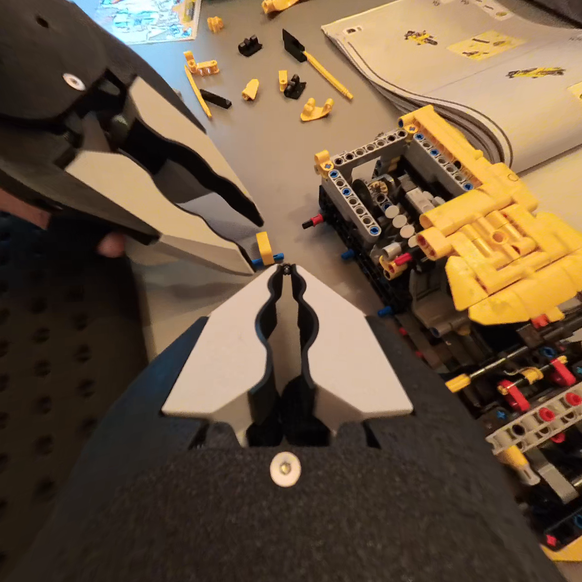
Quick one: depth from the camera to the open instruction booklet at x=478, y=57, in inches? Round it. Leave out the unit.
10

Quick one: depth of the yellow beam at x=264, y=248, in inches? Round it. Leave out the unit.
7

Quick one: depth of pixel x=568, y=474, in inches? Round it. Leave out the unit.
5

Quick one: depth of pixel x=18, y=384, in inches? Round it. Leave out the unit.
6

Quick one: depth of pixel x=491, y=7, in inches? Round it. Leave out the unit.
11

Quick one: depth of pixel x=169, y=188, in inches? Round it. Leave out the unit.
7

